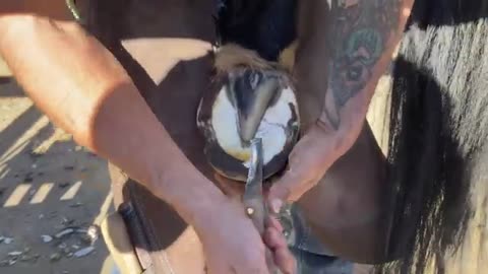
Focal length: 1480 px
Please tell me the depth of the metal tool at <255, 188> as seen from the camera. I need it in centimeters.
Around 196.5 centimeters
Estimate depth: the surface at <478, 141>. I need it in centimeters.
Around 228.0 centimeters
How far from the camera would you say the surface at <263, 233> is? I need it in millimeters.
Around 1917 millimeters
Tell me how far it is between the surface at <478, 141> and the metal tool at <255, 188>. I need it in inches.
Around 18.6 inches
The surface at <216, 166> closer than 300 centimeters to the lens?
Yep
